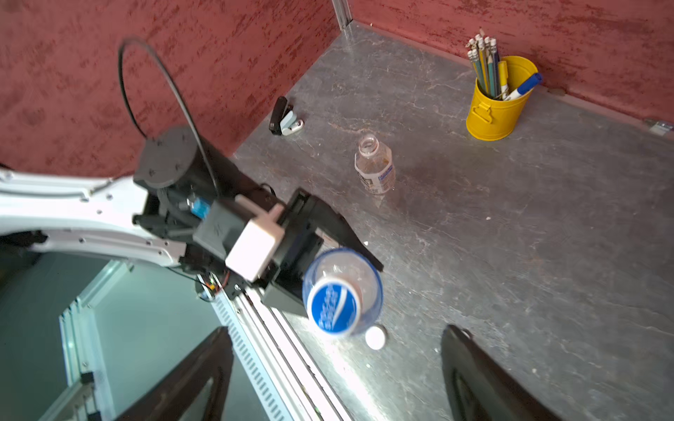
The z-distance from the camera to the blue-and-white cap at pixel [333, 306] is 12.1 centimeters.
